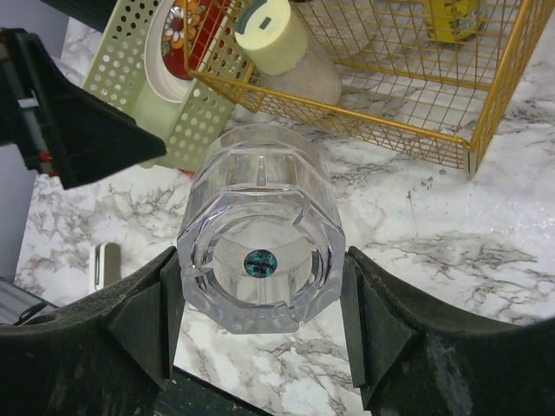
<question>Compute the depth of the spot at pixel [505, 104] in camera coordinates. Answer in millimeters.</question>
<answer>270</answer>
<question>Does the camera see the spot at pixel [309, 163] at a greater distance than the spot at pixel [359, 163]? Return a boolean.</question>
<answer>false</answer>
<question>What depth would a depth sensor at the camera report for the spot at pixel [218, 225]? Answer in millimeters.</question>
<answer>120</answer>
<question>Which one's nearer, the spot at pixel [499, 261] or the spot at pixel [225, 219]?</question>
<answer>spot at pixel [225, 219]</answer>
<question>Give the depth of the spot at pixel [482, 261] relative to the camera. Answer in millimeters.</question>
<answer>286</answer>
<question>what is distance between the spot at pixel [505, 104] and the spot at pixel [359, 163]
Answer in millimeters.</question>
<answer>133</answer>
